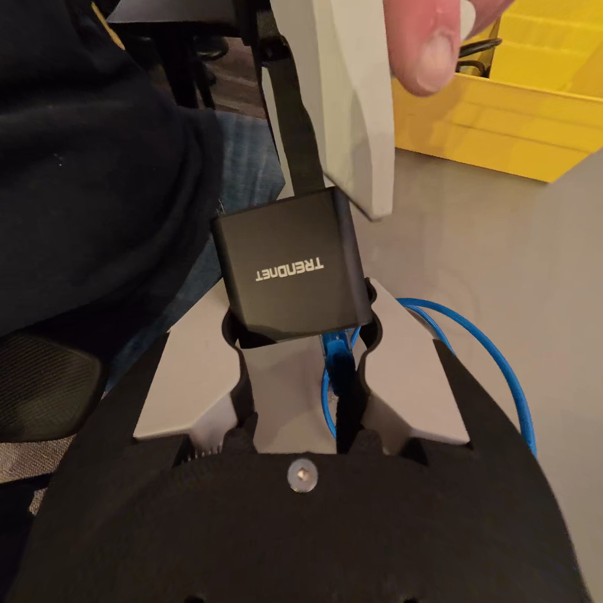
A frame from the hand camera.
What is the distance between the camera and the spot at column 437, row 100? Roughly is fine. ~29 centimetres
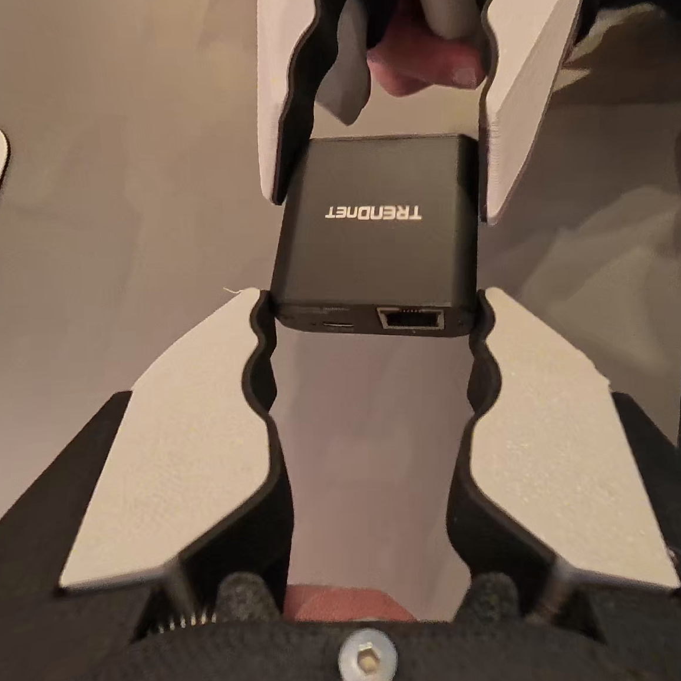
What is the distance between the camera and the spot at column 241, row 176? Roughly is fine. ~32 centimetres
